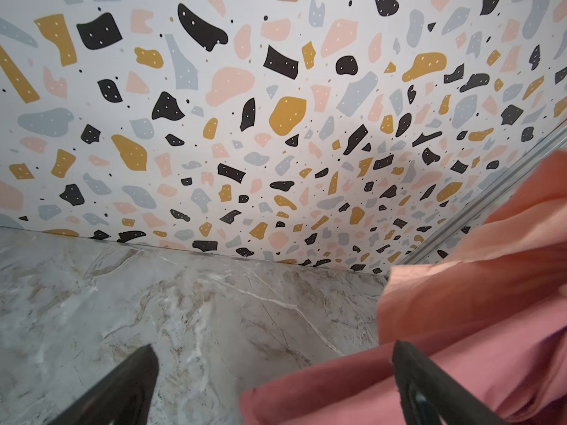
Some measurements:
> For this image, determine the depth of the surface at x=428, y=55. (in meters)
0.399 meters
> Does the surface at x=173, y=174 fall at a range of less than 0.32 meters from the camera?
No
